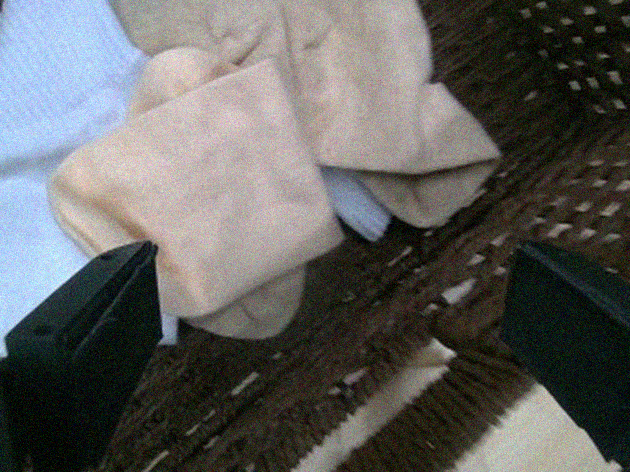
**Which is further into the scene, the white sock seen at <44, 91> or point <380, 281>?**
Point <380, 281>, by depth.

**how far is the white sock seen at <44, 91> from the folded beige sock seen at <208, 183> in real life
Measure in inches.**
2.8 inches or so.

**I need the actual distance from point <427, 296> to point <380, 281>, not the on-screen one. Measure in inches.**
I'd say 1.8 inches.

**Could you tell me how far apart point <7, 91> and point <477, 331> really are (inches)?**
That's roughly 7.4 inches.

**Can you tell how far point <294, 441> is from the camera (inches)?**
Roughly 6.1 inches from the viewpoint.

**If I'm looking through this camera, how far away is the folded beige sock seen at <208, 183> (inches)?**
The camera is 6.5 inches from the folded beige sock seen at <208, 183>.

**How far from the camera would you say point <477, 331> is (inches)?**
I'd say 5.7 inches.

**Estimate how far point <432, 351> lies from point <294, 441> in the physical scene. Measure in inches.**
It's about 2.3 inches.

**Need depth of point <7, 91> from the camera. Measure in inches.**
It's about 6.2 inches away.

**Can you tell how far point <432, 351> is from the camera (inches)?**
6.4 inches, roughly.

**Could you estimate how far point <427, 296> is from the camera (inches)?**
That's 6.9 inches.

